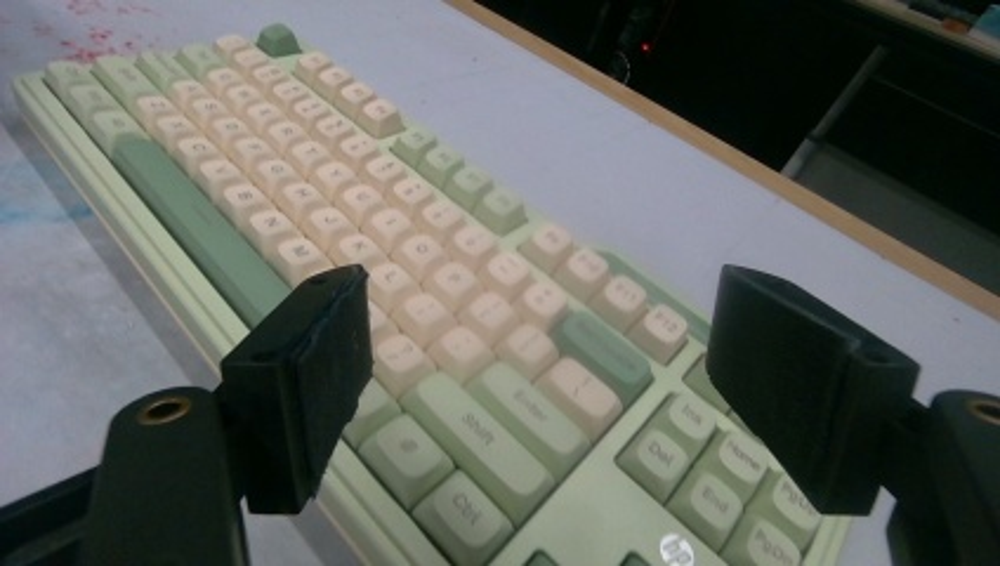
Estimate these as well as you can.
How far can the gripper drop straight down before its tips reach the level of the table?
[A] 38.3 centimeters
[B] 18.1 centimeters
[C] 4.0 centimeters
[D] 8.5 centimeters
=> D
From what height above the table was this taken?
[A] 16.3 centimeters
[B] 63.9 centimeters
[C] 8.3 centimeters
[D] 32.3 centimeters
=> A
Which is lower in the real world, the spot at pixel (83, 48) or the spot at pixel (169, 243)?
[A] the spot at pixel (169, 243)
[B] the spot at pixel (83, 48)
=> B
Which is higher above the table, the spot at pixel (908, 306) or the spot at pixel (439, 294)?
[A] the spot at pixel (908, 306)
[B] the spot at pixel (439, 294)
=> B
